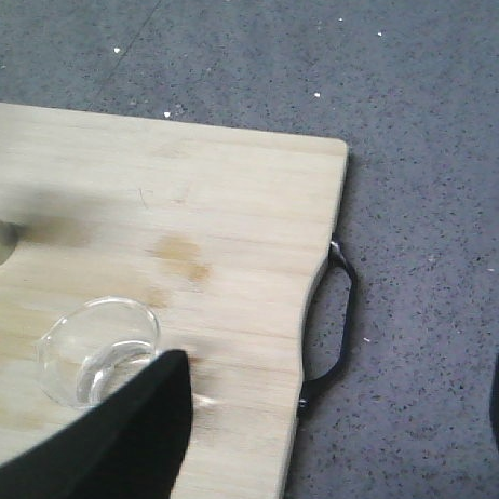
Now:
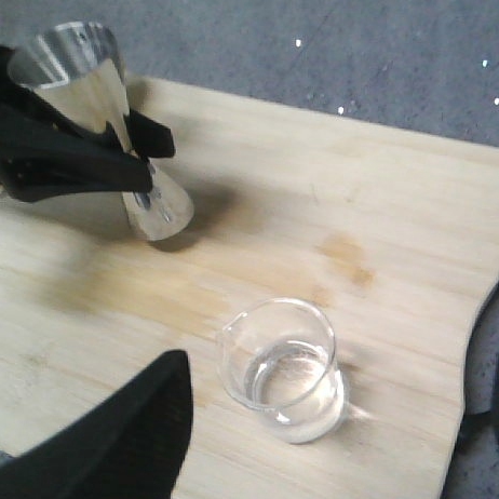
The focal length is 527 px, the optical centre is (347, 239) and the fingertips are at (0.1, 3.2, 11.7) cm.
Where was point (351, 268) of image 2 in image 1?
[186, 266]
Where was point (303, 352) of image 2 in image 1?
[141, 353]
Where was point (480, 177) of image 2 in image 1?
[304, 165]
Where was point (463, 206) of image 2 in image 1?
[291, 193]
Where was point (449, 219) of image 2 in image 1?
[278, 207]
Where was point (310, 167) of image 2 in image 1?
[136, 173]
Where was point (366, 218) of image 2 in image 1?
[198, 216]
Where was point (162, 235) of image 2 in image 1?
out of view
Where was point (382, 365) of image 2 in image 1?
[223, 352]
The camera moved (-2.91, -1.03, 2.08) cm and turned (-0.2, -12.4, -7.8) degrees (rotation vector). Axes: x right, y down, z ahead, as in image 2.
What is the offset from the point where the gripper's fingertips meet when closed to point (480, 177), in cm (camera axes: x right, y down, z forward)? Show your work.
Same point in image 1: (304, 165)
Lens distortion: small
Corrected for the turn = (304, 165) rotated by (0.2, 12.4, 7.8) degrees = (429, 165)
Shift in x = 429 - 480 = -51 px
Pixels from centre = 429 - 347 = 82 px
Depth = (focal length * move right - pixels from centre * move ahead) / shift = (527 * (-2.91) - 82 * 2.08) / (-51) = (-1533.57 - 170.56) / (-51) = -1704.13 / (-51) = 33.4 cm
Right of the camera = (x - centre x) * depth / focal length = (480 - 347) * 33.4 / 527 = 8.4 cm
Down from the camera = (y - centre y) * depth / focal length = (177 - 239) * 33.4 / 527 = -3.9 cm
From the fingertips = (right, down, depth) - fingertips = (8.4, -3.9, 33.4) - (0.1, 3.2, 11.7) = (8.3, -7.1, 21.7) cm
Between the fingers? no
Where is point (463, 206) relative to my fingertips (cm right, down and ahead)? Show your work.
Same point in image 1: (291, 193)
Lens distortion: small
Corrected for the turn = (291, 193) rotated by (0.2, 12.4, 7.8) degrees = (412, 192)
Shift in x = 412 - 463 = -51 px
Pixels from centre = 412 - 347 = 65 px
Depth = (focal length * move right - pixels from centre * move ahead) / shift = (527 * (-2.91) - 65 * 2.08) / (-51) = (-1533.57 - 135.2) / (-51) = -1668.77 / (-51) = 32.7 cm
Right of the camera = (x - centre x) * depth / focal length = (463 - 347) * 32.7 / 527 = 7.2 cm
Down from the camera = (y - centre y) * depth / focal length = (206 - 239) * 32.7 / 527 = -2.0 cm
From the fingertips = (right, down, depth) - fingertips = (7.2, -2.0, 32.7) - (0.1, 3.2, 11.7) = (7.1, -5.2, 21.0) cm
Between the fingers? no
